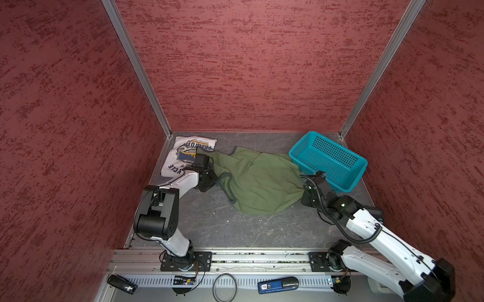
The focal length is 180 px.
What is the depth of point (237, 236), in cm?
82.2
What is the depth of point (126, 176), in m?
0.84
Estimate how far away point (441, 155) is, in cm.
64.1
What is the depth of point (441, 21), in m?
0.65
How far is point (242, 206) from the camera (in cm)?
90.5
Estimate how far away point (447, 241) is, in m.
0.61
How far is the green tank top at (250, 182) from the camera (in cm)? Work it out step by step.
Actual size ≈ 37.3 cm
Opposite edges: (248, 149), (253, 214)
Size in the image = √((253 − 248)² + (214 − 149)²) = 65 px
Distance = focal length × actual size ÷ size in the image = 180 × 37.3 ÷ 65 = 103.3 cm
